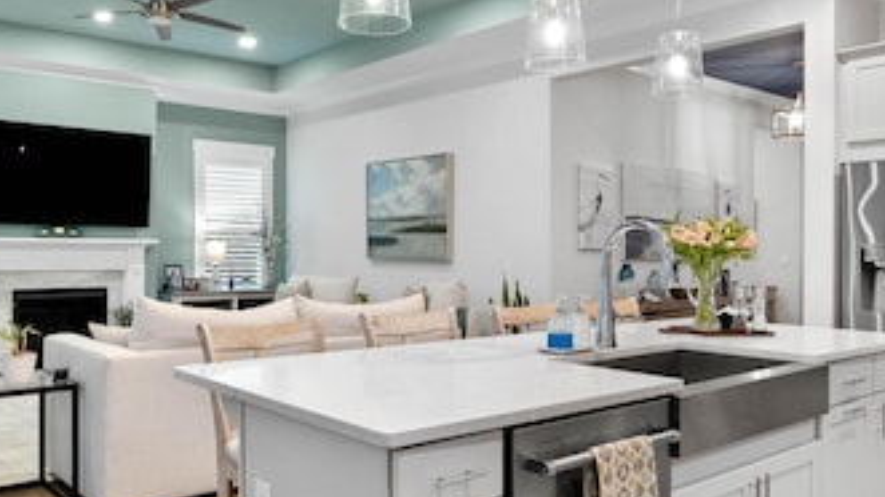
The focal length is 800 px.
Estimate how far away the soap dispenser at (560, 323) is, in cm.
287.1
